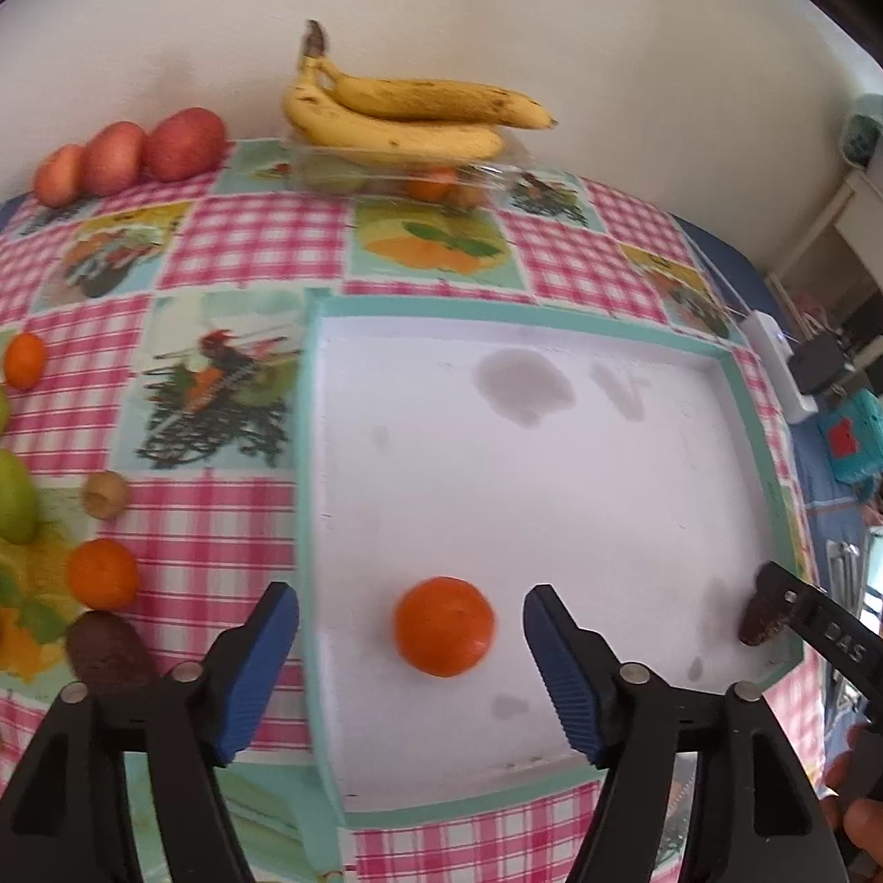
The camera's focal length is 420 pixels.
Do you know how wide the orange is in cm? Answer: Approx. 3.8 cm
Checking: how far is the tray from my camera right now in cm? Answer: Approx. 22.0 cm
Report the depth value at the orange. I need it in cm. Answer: Approx. 14.0 cm
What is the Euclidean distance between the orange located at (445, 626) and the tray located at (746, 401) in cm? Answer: Approx. 26.4 cm
